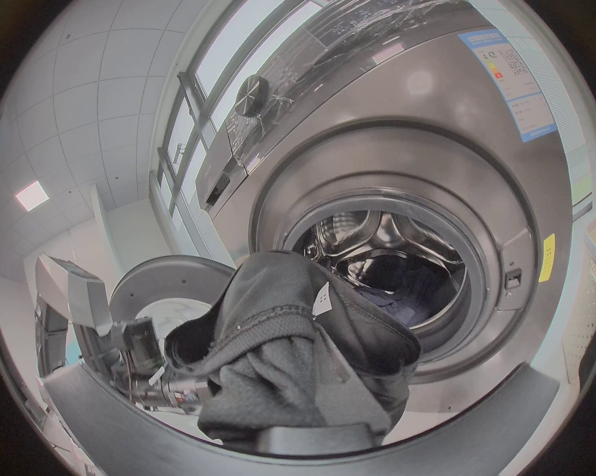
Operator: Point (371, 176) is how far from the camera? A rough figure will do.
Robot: 15 centimetres.
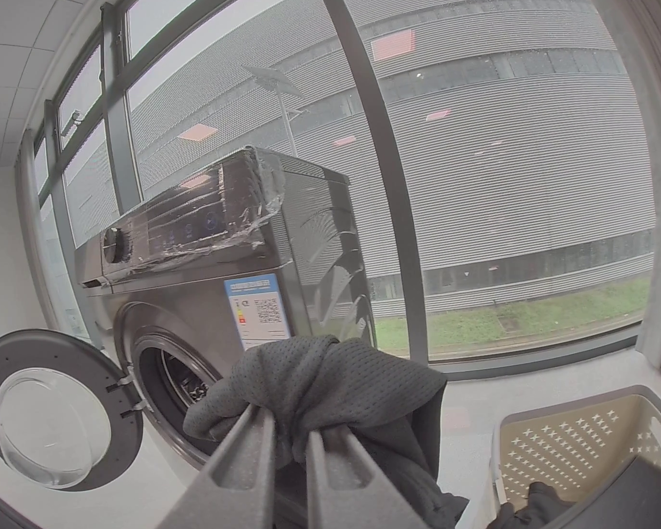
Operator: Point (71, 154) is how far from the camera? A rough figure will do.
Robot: 142 centimetres.
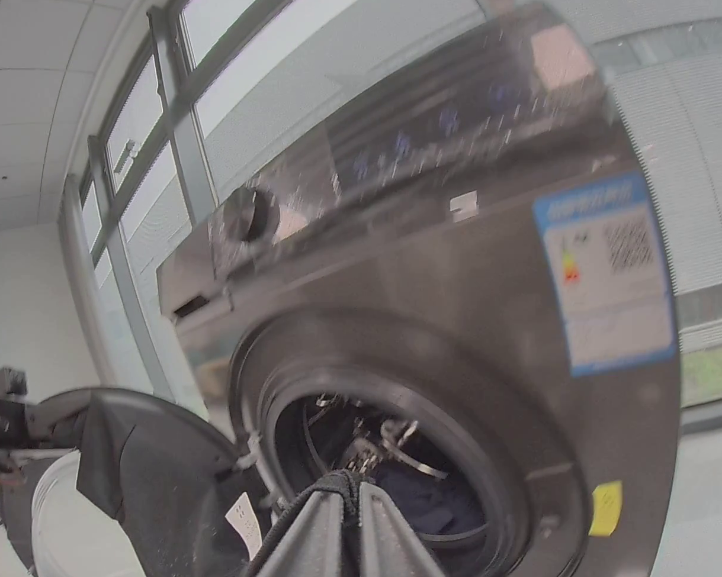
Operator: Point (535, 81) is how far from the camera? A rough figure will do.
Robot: 14 centimetres.
